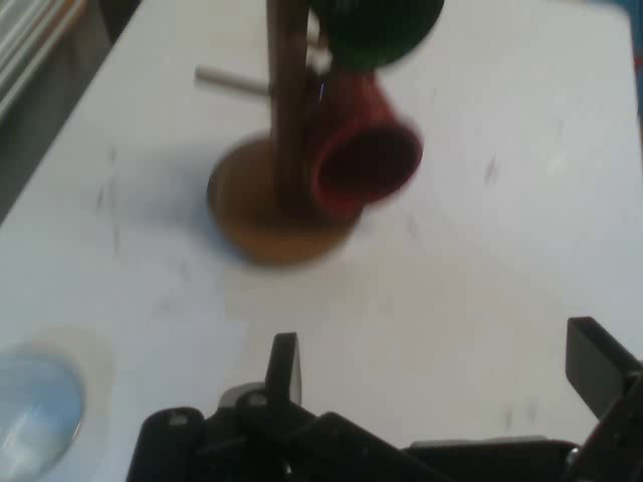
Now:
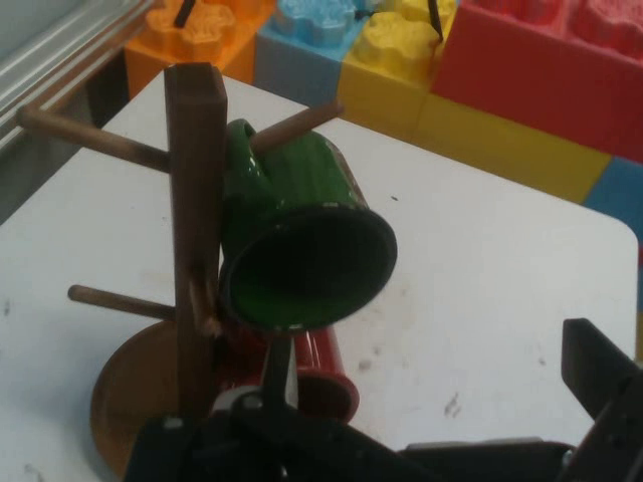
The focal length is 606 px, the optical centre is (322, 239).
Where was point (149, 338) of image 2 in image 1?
[232, 158]
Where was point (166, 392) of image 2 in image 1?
[257, 195]
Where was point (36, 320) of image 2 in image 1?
[134, 162]
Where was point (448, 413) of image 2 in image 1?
[489, 181]
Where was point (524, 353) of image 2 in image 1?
[545, 129]
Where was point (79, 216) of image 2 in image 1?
[141, 80]
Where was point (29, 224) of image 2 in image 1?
[102, 92]
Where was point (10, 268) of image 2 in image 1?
[98, 127]
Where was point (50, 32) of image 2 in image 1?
out of view
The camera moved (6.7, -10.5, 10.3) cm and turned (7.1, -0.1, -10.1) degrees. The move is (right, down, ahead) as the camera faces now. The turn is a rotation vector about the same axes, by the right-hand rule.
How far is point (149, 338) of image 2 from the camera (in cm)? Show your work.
Same point in image 1: (232, 158)
Lens distortion: small
Without the rotation = (232, 158) rotated by (-7.1, 0.1, 10.1) degrees = (243, 219)
Shift in y = 219 - 338 = -119 px
Pixels from centre = 219 - 239 = -20 px
Depth = (focal length * move down - pixels from centre * move ahead) / shift = (606 * (-10.5) - (-20) * 10.3) / (-119) = (-6363 - (-206)) / (-119) = -6157 / (-119) = 51.7 cm
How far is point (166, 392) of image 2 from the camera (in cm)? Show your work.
Same point in image 1: (257, 195)
Lens distortion: small
Without the rotation = (257, 195) rotated by (-7.1, 0.1, 10.1) degrees = (260, 259)
Shift in y = 259 - 392 = -133 px
Pixels from centre = 259 - 239 = 20 px
Depth = (focal length * move down - pixels from centre * move ahead) / shift = (606 * (-10.5) - 20 * 10.3) / (-133) = (-6363 - 206) / (-133) = -6569 / (-133) = 49.4 cm
